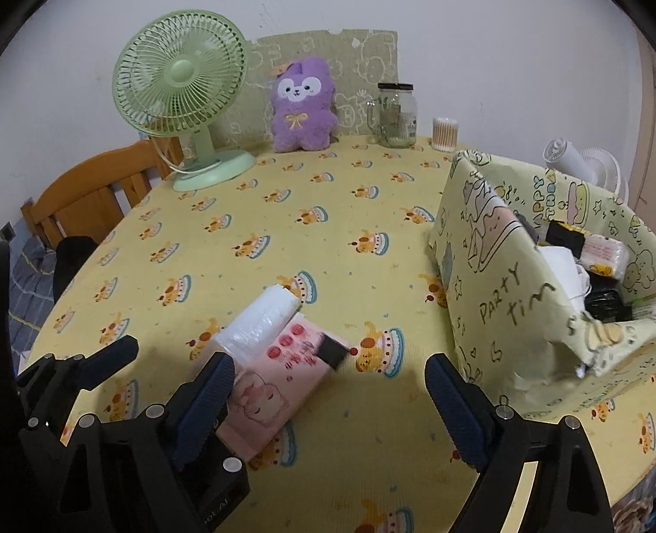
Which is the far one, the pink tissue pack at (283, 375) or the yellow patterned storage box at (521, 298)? pink tissue pack
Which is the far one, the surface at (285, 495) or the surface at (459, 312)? surface at (459, 312)
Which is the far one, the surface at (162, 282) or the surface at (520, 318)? surface at (162, 282)
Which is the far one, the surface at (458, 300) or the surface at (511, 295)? surface at (458, 300)
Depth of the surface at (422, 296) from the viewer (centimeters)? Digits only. 19.7
